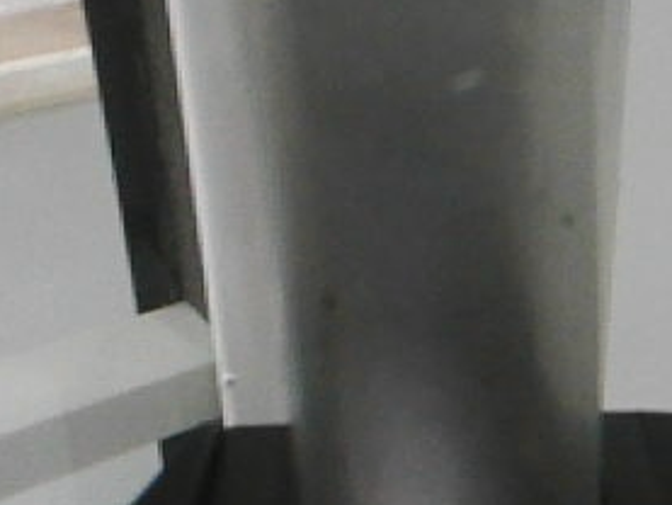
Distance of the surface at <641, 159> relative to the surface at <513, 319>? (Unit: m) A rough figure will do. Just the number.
0.16

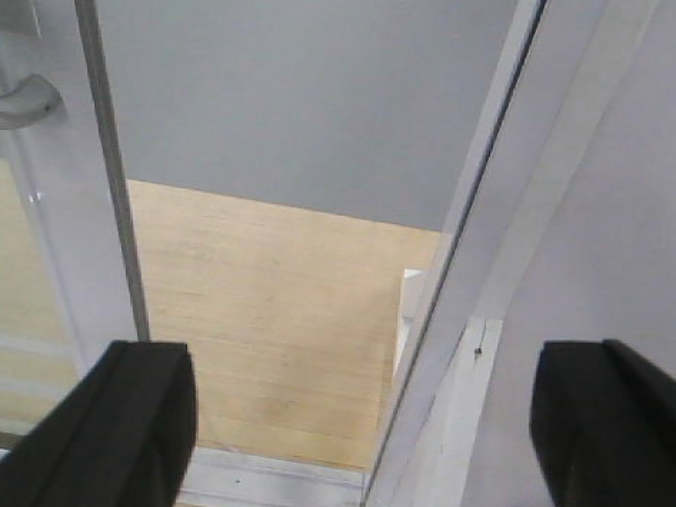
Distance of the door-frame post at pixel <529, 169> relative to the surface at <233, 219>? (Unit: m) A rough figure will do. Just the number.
1.00

